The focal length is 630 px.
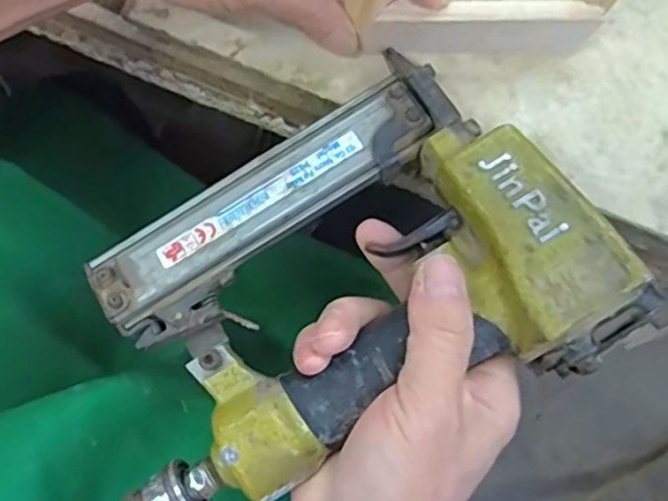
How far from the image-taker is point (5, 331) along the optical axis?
34.6 centimetres

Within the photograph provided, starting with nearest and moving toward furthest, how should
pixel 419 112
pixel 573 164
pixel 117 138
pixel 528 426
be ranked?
pixel 419 112 → pixel 573 164 → pixel 117 138 → pixel 528 426

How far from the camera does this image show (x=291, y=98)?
0.311 m

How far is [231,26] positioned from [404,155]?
104 millimetres

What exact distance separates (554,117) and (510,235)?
88 millimetres

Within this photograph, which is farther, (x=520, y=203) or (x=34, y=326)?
(x=34, y=326)

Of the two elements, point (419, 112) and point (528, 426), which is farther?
point (528, 426)

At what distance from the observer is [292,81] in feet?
0.960

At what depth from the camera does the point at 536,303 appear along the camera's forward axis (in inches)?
9.23

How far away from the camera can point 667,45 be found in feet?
1.008

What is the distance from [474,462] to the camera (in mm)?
228

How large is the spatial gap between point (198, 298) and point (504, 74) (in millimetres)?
177

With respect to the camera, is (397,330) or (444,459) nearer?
(444,459)

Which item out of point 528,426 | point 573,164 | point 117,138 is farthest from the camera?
point 528,426

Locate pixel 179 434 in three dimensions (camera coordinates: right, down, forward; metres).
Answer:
(-0.074, 0.088, 0.300)

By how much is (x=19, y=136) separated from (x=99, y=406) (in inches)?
9.33

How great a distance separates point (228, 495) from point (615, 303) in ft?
0.652

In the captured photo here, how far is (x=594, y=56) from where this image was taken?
0.304 metres

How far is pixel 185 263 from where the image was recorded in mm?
264

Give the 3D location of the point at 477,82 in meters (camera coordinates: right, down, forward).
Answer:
(0.067, -0.079, 0.300)

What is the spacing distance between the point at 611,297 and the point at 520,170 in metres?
0.056

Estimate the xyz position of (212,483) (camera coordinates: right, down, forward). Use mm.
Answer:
(-48, 91, 246)

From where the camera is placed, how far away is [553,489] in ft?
3.080
